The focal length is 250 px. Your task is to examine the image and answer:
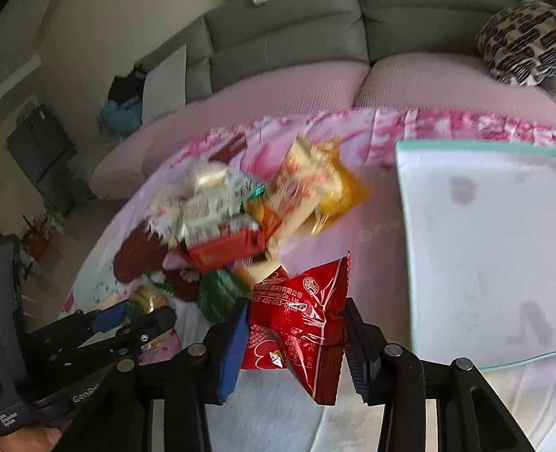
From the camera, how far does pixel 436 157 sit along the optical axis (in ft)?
0.758

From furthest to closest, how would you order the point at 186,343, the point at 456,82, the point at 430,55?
the point at 430,55
the point at 456,82
the point at 186,343

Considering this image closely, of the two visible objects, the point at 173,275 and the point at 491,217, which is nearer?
the point at 491,217

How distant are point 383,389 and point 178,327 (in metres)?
0.215

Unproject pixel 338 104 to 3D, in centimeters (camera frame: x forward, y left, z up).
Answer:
(50.7, -13.4, 28.0)

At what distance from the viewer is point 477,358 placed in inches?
4.17

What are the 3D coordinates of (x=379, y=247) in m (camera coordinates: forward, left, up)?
(0.199, -0.088, -0.018)

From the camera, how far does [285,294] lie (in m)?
0.108

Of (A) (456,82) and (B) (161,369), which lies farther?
(A) (456,82)

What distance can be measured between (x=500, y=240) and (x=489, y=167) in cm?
11.2

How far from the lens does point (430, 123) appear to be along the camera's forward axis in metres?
0.290

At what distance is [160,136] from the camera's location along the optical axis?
2.808ft

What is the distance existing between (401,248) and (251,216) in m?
0.137

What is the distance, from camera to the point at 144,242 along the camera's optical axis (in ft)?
1.098

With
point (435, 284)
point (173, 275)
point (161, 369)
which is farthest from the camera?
point (173, 275)

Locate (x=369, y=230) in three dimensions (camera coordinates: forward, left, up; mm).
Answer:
(216, -84, -4)

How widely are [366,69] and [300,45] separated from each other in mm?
296

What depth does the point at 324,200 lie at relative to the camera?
8.76 inches

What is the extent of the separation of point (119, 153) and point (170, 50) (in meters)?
0.694

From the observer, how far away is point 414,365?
59 millimetres

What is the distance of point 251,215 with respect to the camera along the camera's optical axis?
23.3cm

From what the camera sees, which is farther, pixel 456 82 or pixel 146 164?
pixel 146 164

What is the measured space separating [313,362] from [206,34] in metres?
1.519
